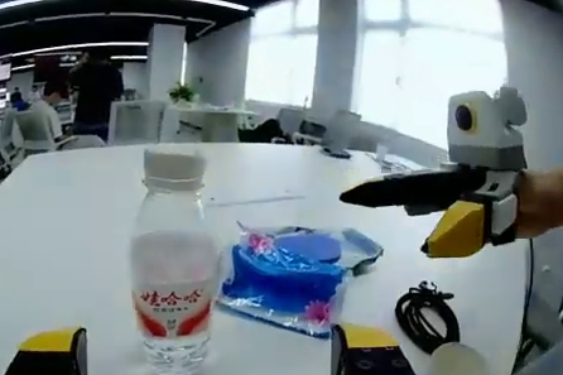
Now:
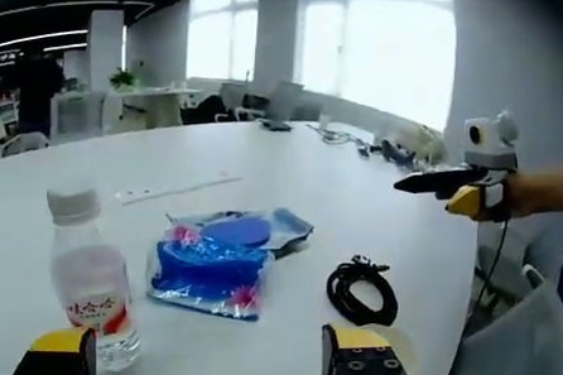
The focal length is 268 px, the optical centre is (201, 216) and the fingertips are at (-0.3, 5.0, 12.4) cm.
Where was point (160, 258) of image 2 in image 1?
[235, 262]
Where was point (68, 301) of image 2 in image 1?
[146, 287]
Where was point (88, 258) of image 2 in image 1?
[183, 237]
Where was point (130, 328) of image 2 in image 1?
[206, 332]
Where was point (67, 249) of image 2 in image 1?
[153, 226]
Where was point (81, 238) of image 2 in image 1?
[174, 214]
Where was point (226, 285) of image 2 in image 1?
[300, 299]
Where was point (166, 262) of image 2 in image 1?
[240, 268]
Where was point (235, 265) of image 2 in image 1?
[312, 278]
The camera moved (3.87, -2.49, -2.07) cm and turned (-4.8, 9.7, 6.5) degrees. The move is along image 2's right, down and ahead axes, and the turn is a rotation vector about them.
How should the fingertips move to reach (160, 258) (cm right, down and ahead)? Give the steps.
In image 1: (235, 262)
Lens distortion: small
Corrected for the turn = (235, 262) rotated by (4.8, -9.7, -6.5) degrees = (193, 237)
Shift in x = 193 - 160 = 33 px
Pixels from centre = 193 - 201 = -8 px
Depth = (focal length * move right - pixels from centre * move ahead) / shift = (268 * 3.87 - (-8) * (-2.07)) / 33 = (1037.16 - 16.56) / 33 = 1020.6 / 33 = 30.9 cm
Right of the camera = (x - centre x) * depth / focal length = (160 - 201) * 30.9 / 268 = -4.7 cm
Down from the camera = (y - centre y) * depth / focal length = (258 - 216) * 30.9 / 268 = 4.8 cm
From the fingertips = (right, down, depth) - fingertips = (-4.7, 4.8, 30.9) - (-0.3, 5.0, 12.4) = (-4.4, -0.2, 18.5) cm
Between the fingers? no
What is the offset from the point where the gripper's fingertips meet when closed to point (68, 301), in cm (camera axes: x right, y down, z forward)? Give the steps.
In image 1: (146, 287)
Lens distortion: too large to triangulate
Depth ≈ 15.9 cm
Right of the camera ≈ -9.0 cm
Down from the camera ≈ 5.7 cm
From the fingertips = (right, down, depth) - fingertips = (-9.0, 5.7, 15.9) - (-0.3, 5.0, 12.4) = (-8.7, 0.7, 3.5) cm
Between the fingers? no
